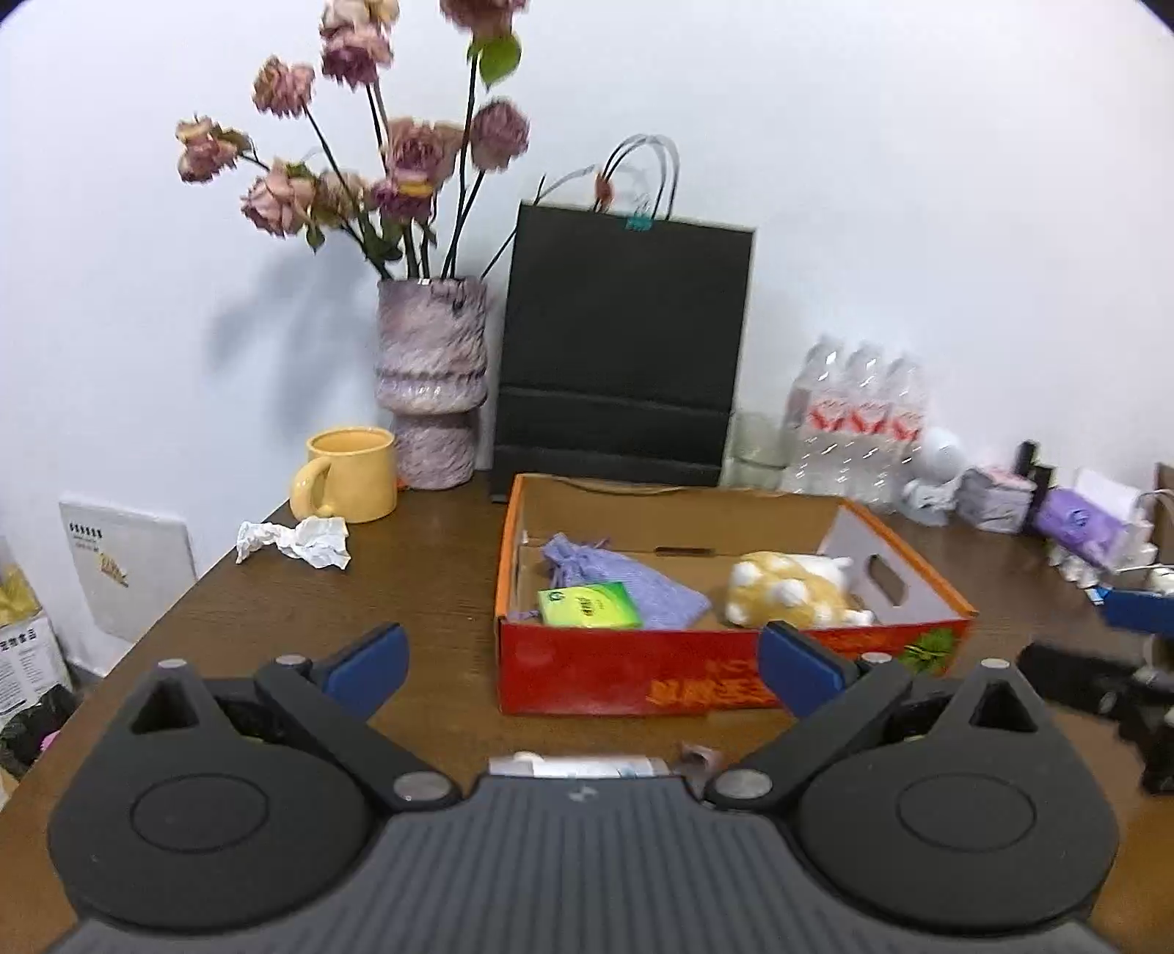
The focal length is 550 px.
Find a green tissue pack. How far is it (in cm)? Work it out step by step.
Location: (588, 606)
Endpoints: (538, 606), (635, 606)
Apparent span = 635 - 538 = 97 px
Physical span: about 7.0 cm
Depth = focal length * physical span / apparent span = 550 * 7.0 / 97 = 39.7 cm
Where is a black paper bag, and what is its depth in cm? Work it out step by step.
Location: (624, 353)
Endpoints: (502, 348), (737, 377)
Apparent span = sqrt((737 - 502)^2 + (377 - 348)^2) = 237 px
Physical span: about 25.2 cm
Depth = focal length * physical span / apparent span = 550 * 25.2 / 237 = 58.5 cm
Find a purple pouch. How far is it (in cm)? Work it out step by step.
Location: (624, 580)
Endpoints: (541, 547), (693, 622)
Apparent span = sqrt((693 - 541)^2 + (622 - 547)^2) = 169 px
Physical span: about 13.5 cm
Depth = focal length * physical span / apparent span = 550 * 13.5 / 169 = 43.9 cm
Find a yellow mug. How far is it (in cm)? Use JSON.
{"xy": [349, 474], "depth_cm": 50.6}
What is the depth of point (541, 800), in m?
0.057
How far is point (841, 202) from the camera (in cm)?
59.1
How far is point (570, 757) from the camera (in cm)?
28.5
